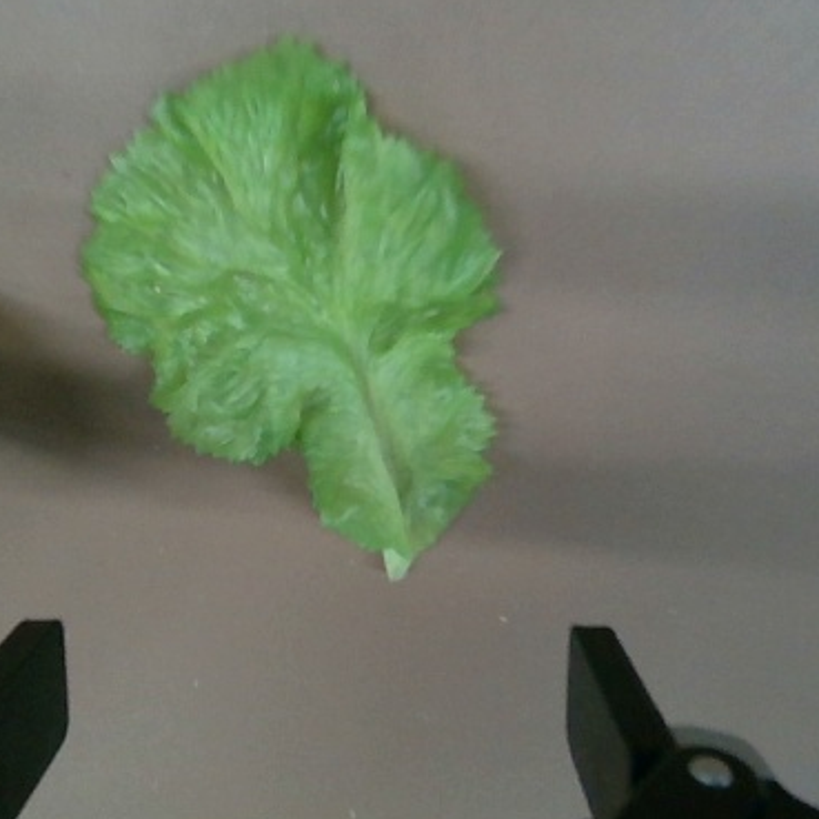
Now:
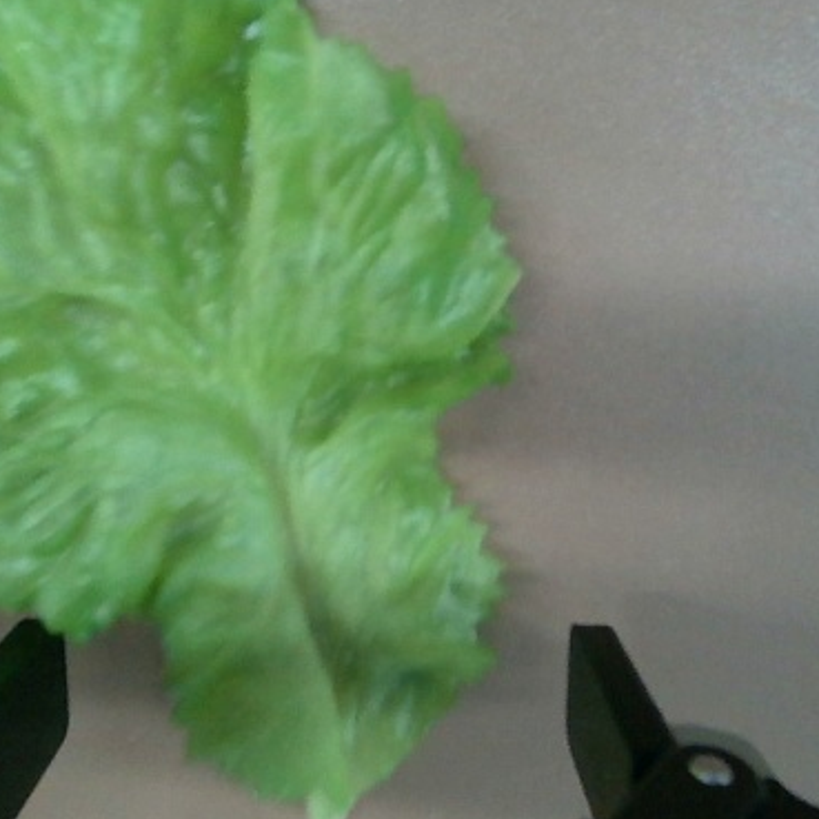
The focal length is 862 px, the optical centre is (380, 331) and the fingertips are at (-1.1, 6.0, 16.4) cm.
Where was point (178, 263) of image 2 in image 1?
[301, 251]
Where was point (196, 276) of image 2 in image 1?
[311, 258]
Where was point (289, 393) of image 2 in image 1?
[367, 324]
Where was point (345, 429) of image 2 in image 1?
[400, 344]
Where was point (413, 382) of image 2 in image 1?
[439, 316]
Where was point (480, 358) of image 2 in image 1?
[478, 300]
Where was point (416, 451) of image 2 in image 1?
[442, 355]
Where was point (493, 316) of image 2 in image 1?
[485, 276]
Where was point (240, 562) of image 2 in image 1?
[344, 420]
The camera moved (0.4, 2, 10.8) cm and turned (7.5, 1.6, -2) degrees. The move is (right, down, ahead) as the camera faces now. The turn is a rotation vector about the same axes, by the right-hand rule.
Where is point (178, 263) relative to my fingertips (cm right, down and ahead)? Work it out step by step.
In image 1: (301, 251)
Lens distortion: small
Without the rotation = (301, 251) rotated by (-7.5, -1.6, 2) degrees = (278, 361)
Disparity in x = 278 − 178 = 100 px
Pixels from centre = 278 − 380 = -102 px
Depth = (focal length × move right − pixels from centre × move ahead) / disparity = (862 × 0.4 − (-102) × 10.8) / 100 = (344.8 − (-1101.6)) / 100 = 1446.4 / 100 = 14.5 cm
Right of the camera = (x − centre x) × depth / focal length = (178 − 380) × 14.5 / 862 = -3.4 cm
Down from the camera = (y − centre y) × depth / focal length = (263 − 331) × 14.5 / 862 = -1.1 cm
From the fingertips = (right, down, depth) − fingertips = (-3.4, -1.1, 14.5) − (-1.1, 6.0, 16.4) = (-2.3, -7.1, -1.9) cm
Between the fingers? no
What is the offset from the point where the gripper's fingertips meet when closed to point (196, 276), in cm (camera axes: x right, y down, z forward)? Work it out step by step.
In image 1: (311, 258)
Lens distortion: small
Without the rotation = (311, 258) rotated by (-7.5, -1.6, 2) degrees = (288, 368)
Disparity in x = 288 − 196 = 92 px
Pixels from centre = 288 − 380 = -92 px
Depth = (focal length × move right − pixels from centre × move ahead) / disparity = (862 × 0.4 − (-92) × 10.8) / 92 = (344.8 − (-993.6)) / 92 = 1338.4 / 92 = 14.5 cm
Right of the camera = (x − centre x) × depth / focal length = (196 − 380) × 14.5 / 862 = -3.1 cm
Down from the camera = (y − centre y) × depth / focal length = (276 − 331) × 14.5 / 862 = -0.9 cm
From the fingertips = (right, down, depth) − fingertips = (-3.1, -0.9, 14.5) − (-1.1, 6.0, 16.4) = (-2.0, -6.9, -1.9) cm
Between the fingers? no
